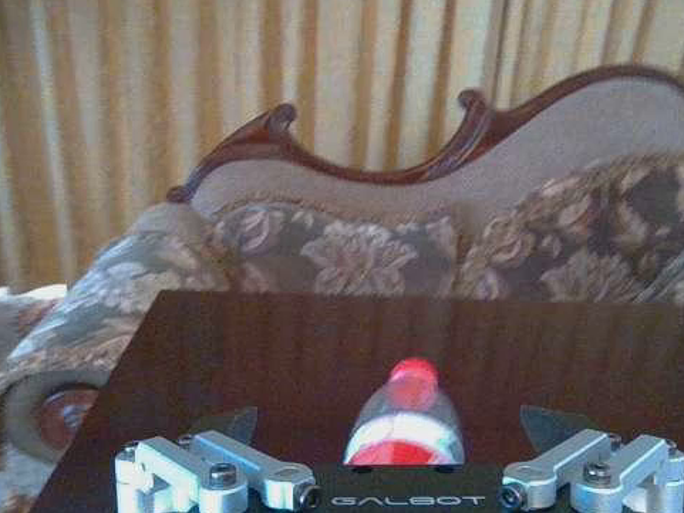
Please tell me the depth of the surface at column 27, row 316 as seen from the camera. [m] approximately 2.130 m
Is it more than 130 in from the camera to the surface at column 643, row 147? no
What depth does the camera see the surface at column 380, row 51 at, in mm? approximately 2113 mm
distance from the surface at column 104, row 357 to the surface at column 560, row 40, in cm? approximately 205.9 cm
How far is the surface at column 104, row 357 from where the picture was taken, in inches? approximately 34.7 in
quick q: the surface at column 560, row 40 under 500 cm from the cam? yes
